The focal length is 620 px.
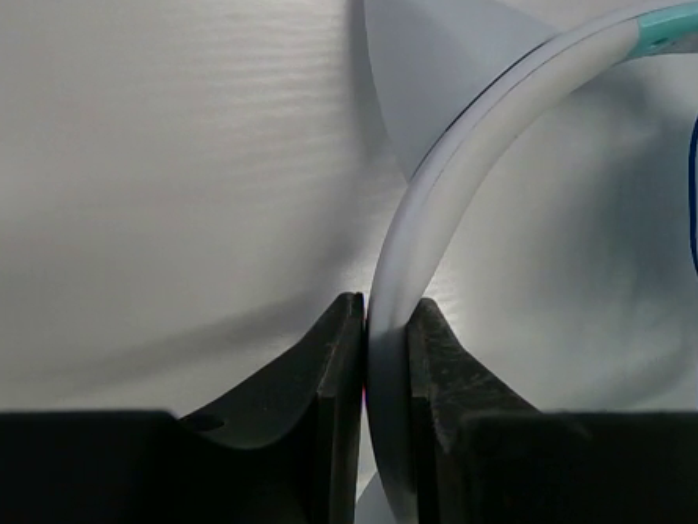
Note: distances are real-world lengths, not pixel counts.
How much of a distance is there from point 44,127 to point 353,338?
86 mm

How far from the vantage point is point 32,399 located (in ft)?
0.518

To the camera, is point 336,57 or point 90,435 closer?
point 90,435

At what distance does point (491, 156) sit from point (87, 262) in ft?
0.325

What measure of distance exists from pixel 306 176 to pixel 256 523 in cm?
11.4

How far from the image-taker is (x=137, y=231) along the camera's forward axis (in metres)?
0.154

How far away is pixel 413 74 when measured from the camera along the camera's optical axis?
12.3 centimetres

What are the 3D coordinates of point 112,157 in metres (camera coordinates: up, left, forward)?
(0.024, 0.055, 0.148)

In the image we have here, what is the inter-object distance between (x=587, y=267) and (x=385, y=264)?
3.80 inches

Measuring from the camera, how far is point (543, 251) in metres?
0.183

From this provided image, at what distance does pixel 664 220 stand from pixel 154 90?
15.8cm

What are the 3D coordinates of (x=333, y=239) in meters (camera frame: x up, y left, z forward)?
(0.006, 0.004, 0.166)

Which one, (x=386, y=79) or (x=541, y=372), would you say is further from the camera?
(x=541, y=372)

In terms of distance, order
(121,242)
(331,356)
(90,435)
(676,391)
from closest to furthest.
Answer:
(90,435) < (331,356) < (121,242) < (676,391)

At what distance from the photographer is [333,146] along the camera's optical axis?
160 millimetres

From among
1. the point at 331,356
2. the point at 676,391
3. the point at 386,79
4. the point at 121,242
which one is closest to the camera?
the point at 331,356

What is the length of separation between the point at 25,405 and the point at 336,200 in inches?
3.59

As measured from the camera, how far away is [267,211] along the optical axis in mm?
160

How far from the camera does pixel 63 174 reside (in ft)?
0.481

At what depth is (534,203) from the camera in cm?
17.9

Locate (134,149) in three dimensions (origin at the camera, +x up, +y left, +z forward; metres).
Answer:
(0.026, 0.050, 0.149)

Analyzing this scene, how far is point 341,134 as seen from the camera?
15.9cm
